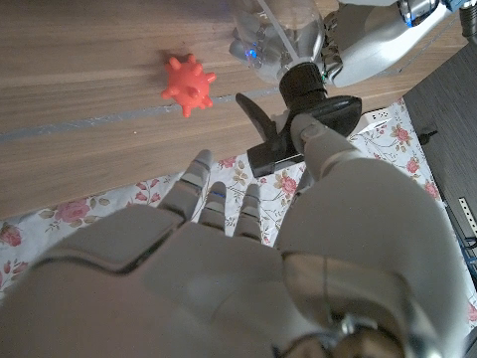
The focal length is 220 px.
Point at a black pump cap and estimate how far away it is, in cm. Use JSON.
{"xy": [302, 83], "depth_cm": 18.7}
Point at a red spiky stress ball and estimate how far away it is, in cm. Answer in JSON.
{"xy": [188, 81], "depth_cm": 26.3}
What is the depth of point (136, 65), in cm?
26.4
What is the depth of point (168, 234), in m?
0.068
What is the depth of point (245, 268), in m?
0.065
